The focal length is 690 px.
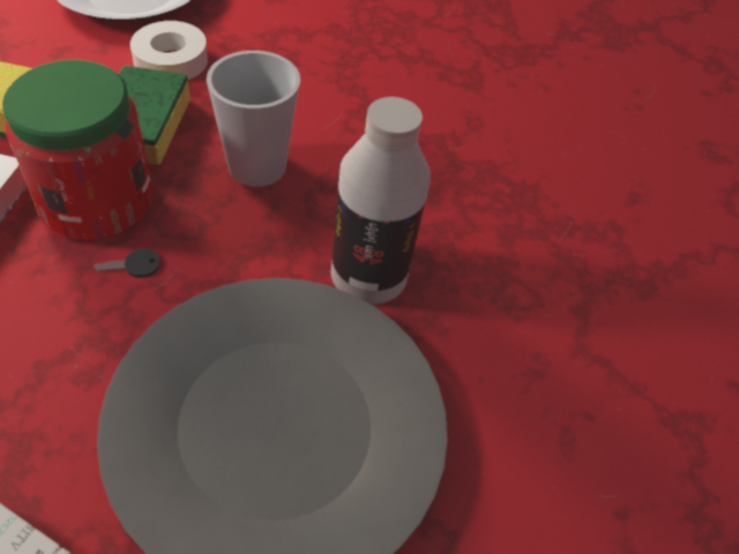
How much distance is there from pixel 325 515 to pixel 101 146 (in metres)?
0.263

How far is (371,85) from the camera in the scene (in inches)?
24.60

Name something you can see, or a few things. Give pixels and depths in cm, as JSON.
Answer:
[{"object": "jar", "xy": [79, 148], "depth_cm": 42.0}, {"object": "bottle", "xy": [380, 203], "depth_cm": 39.9}, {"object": "plate", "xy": [271, 426], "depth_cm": 41.0}]

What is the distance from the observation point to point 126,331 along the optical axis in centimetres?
44.3

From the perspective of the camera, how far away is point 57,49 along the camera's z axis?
61.7 cm

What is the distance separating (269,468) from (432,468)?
9.2cm

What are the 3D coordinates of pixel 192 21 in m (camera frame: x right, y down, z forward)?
(-0.172, -0.248, 0.662)

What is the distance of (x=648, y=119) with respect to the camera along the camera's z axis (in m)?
0.631

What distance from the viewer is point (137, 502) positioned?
0.364 meters

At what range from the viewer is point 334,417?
418mm

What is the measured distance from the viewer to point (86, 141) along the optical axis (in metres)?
0.419

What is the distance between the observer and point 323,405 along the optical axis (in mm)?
422

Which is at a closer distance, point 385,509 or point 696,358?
point 385,509

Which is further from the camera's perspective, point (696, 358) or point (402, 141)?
point (696, 358)

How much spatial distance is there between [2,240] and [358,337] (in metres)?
0.264

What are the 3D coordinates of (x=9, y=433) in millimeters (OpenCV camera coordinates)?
(-211, 92, 393)

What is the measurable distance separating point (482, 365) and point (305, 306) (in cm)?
12.1
